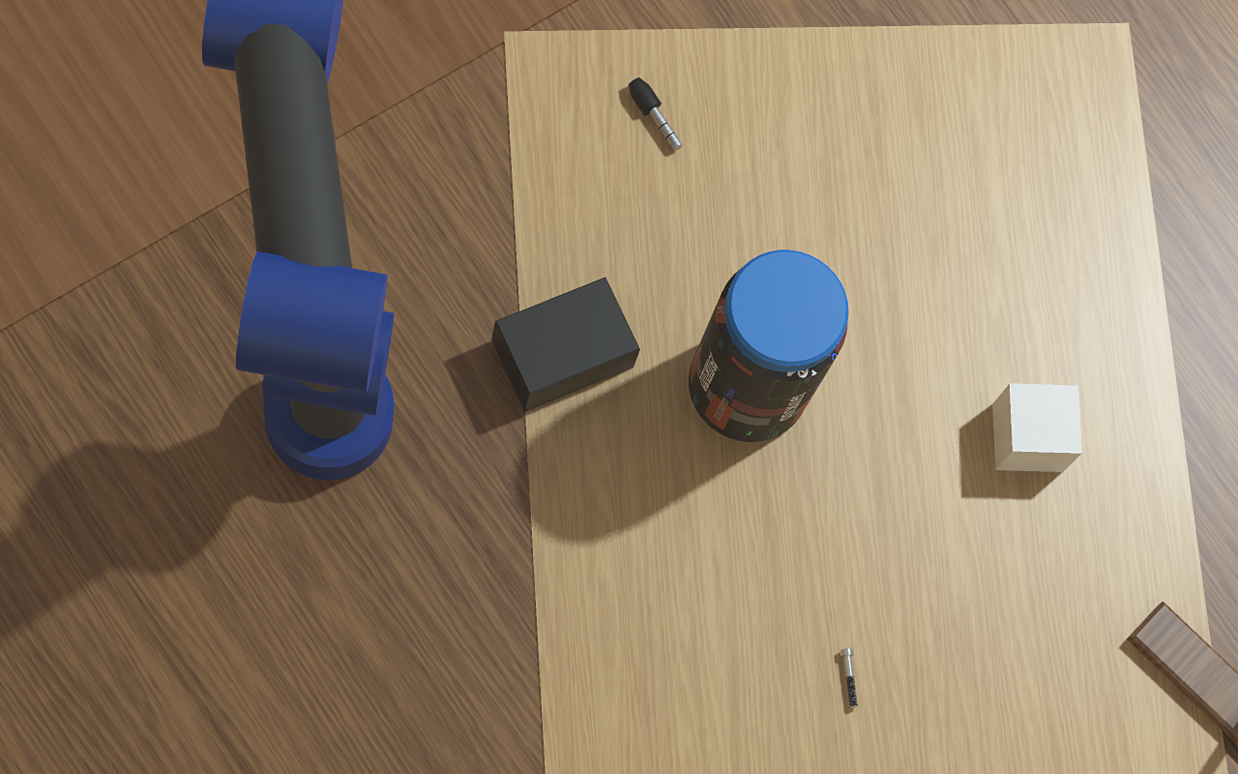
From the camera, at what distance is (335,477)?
1.491 metres

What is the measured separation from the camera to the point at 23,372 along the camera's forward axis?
1.499 metres

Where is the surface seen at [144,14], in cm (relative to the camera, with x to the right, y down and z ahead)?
(-47.1, -37.0, 257.2)

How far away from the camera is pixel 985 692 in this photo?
1502mm

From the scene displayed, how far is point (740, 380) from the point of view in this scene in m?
1.432

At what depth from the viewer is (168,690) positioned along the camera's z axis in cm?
145.3

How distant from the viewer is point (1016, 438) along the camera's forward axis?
1.506 m

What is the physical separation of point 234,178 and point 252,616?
112.4cm

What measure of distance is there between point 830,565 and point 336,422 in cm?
30.3

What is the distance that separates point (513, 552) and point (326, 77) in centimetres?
33.6

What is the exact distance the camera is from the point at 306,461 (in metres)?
1.468

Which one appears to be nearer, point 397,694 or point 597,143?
point 397,694

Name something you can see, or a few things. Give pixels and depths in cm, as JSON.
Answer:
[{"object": "bolt", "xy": [849, 675], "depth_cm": 149.0}, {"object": "box", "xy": [565, 343], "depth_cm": 149.9}]

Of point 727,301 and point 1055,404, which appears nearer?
point 727,301

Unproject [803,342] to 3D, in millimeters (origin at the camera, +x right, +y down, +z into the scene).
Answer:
(99, -24, 1397)

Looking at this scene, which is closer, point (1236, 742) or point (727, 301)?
point (727, 301)

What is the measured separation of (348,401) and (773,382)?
0.231 metres

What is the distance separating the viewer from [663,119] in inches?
62.08
